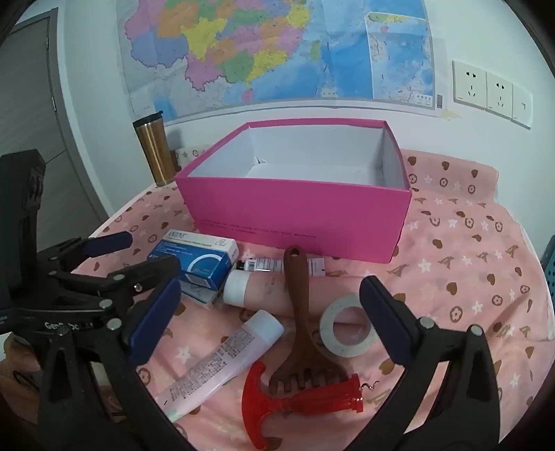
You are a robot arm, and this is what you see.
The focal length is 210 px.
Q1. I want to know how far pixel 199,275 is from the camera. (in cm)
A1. 21.8 cm

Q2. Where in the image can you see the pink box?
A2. 298,211

